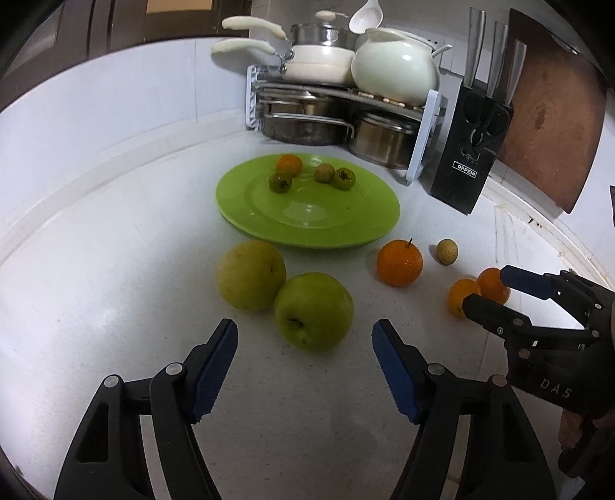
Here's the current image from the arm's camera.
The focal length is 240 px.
Check this for me: is the green apple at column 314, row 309 narrower than 100 mm? Yes or no?
=> Yes.
Which is it for the green plate at column 312, row 215 to reach the green apple: farther from the camera, or closer to it?
=> closer
In the image, is the green plate at column 312, row 215 up or down from the green apple?
=> up
The location of the small orange at column 400, row 259: how do I move the green plate at column 312, row 215 there, using the camera's left/right, up/down and forward/back? Answer in millimeters. Count left and up and forward as positive.
=> [-69, -48, -74]
